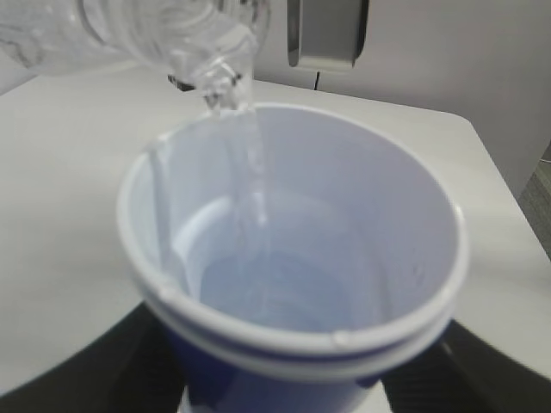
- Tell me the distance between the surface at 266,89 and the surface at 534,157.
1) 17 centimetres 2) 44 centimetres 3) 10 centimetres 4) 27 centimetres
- 2
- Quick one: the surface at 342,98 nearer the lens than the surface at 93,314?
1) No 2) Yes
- 1
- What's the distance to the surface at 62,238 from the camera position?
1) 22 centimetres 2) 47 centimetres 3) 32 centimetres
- 3
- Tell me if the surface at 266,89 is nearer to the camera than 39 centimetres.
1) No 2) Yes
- 1
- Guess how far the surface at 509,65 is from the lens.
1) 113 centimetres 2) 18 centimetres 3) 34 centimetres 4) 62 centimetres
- 4
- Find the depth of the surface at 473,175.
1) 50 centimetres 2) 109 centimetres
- 1
